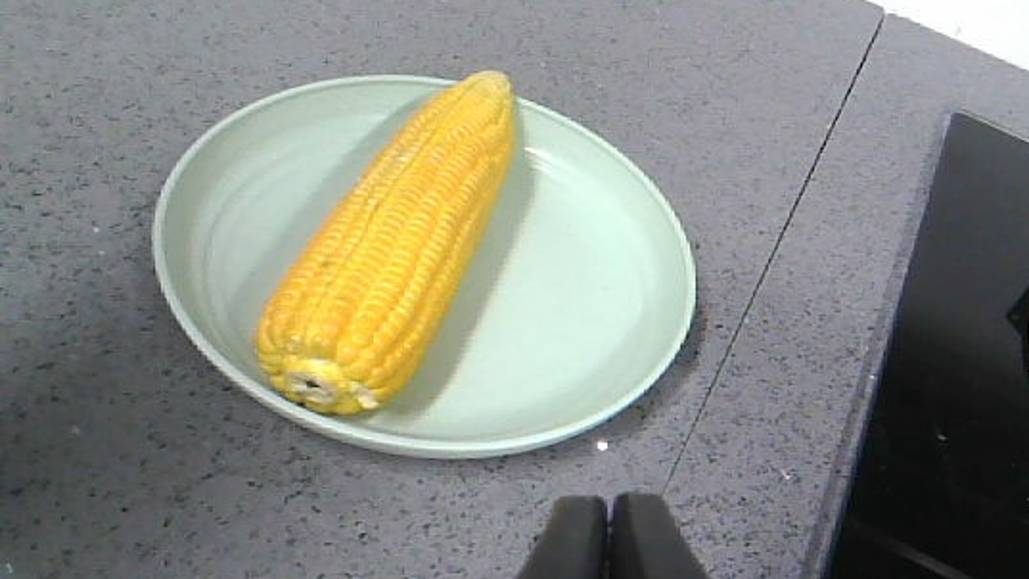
Of two statements, 'the plain yellow corn cob is left of the centre' and 'the plain yellow corn cob is right of the centre', which is true, the second or the first?
The first
Would a gripper entering from the left border of the photo reach the plain yellow corn cob sooner than one entering from the right border?
Yes
